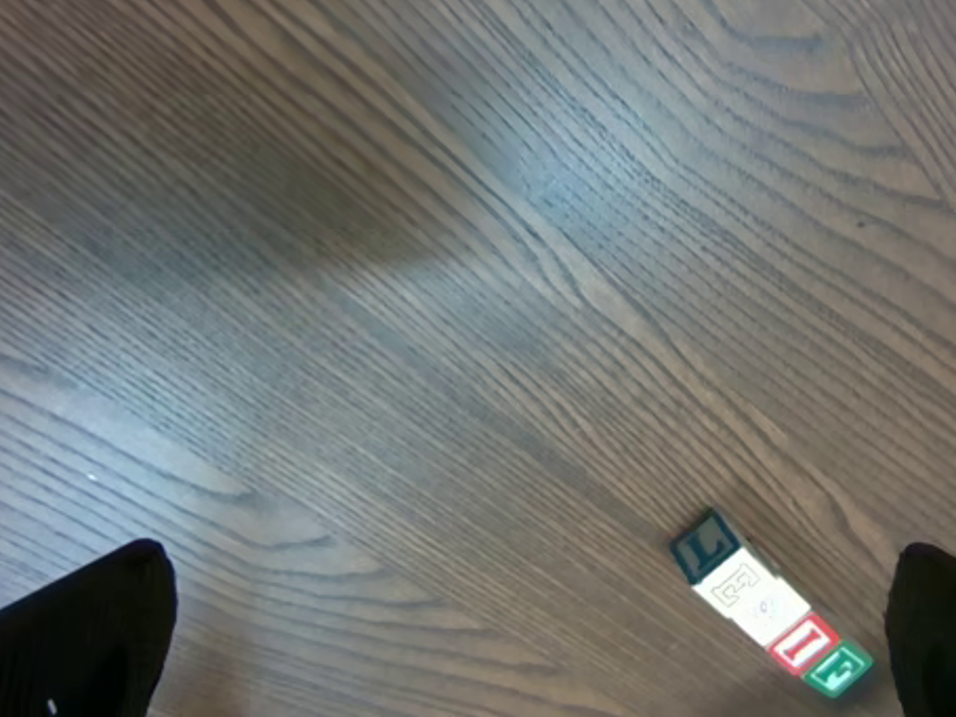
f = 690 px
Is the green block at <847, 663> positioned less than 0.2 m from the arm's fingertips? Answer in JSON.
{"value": false}
